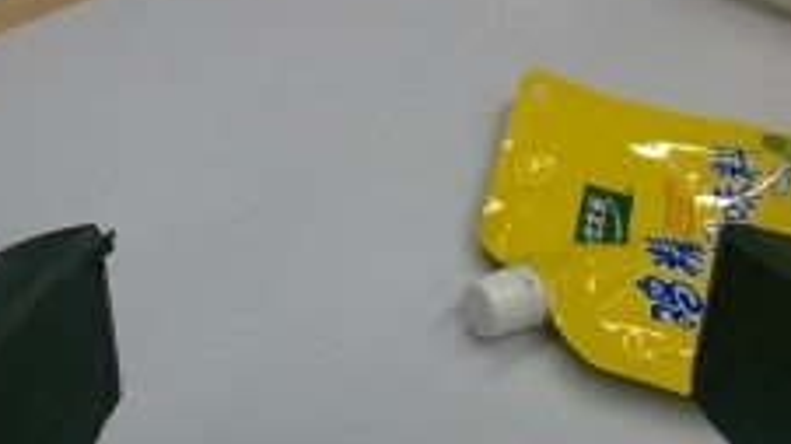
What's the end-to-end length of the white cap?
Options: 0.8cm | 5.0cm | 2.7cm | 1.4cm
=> 2.7cm
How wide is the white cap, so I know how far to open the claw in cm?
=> 1.8cm.
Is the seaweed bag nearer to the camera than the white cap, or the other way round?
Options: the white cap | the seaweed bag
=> the white cap
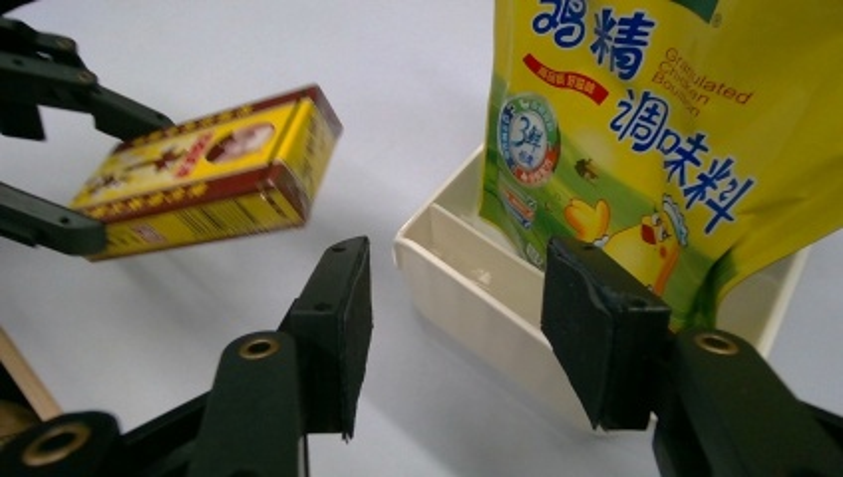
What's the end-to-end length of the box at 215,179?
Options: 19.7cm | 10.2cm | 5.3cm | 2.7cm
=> 10.2cm
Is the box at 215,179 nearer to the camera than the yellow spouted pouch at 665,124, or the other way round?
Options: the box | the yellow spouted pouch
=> the yellow spouted pouch
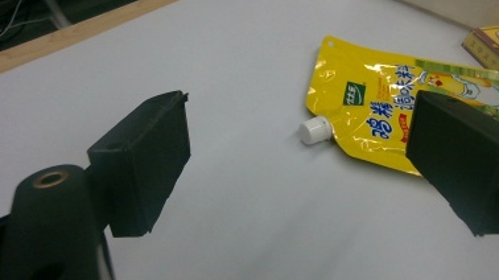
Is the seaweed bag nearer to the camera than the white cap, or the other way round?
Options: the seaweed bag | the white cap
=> the white cap
